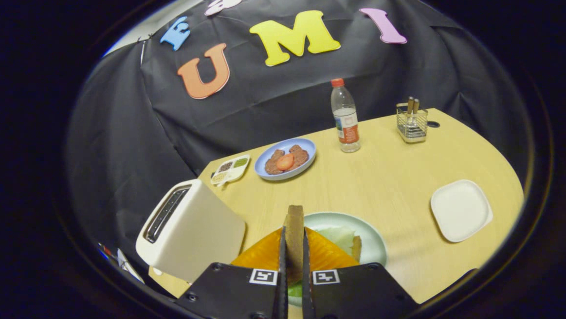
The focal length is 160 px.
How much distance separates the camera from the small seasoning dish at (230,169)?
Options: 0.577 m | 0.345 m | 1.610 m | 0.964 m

0.577 m

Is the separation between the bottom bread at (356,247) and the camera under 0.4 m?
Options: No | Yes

Yes

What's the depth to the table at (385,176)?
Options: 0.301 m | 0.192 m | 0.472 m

0.301 m

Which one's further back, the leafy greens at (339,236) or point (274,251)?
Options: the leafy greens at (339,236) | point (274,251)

the leafy greens at (339,236)

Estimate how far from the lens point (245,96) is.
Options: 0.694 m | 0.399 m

0.694 m

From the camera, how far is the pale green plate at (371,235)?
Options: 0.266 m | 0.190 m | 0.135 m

0.190 m

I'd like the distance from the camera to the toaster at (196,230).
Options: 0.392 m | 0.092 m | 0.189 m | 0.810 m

0.189 m

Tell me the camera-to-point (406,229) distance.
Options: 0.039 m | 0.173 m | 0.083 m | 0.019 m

0.173 m

